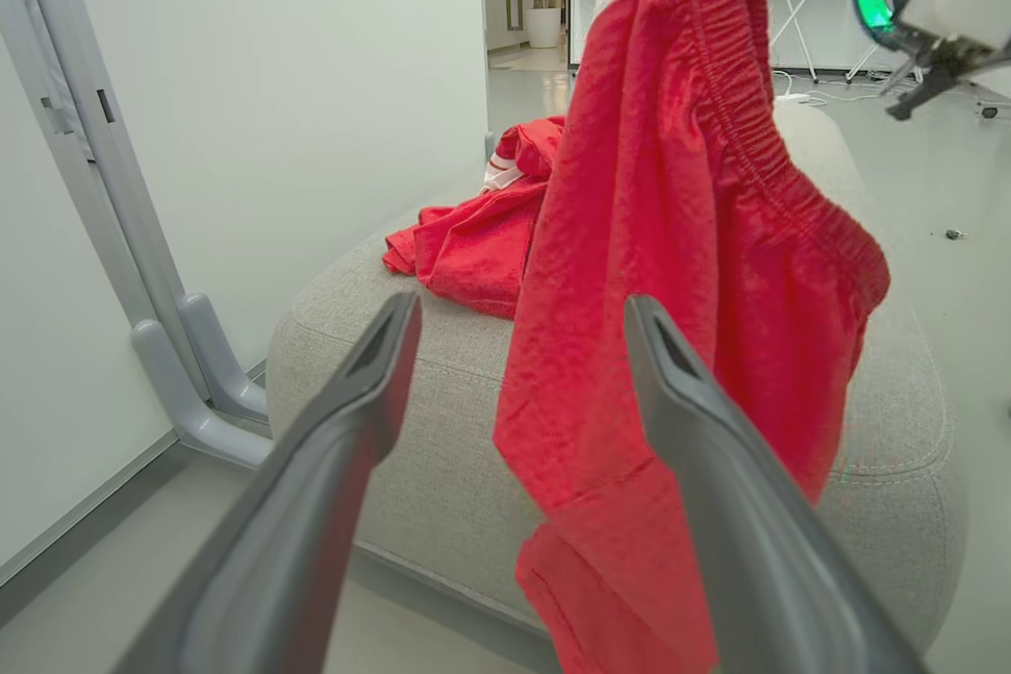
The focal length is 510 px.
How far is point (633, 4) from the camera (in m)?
0.180
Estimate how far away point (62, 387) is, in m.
0.534
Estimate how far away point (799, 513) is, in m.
0.062
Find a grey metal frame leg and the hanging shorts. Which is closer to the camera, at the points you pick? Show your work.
Grey metal frame leg: at (185, 363), depth ≈ 66.4 cm
Hanging shorts: at (675, 268), depth ≈ 18.5 cm
Depths: 18.5 < 66.4
Closer to the camera: hanging shorts
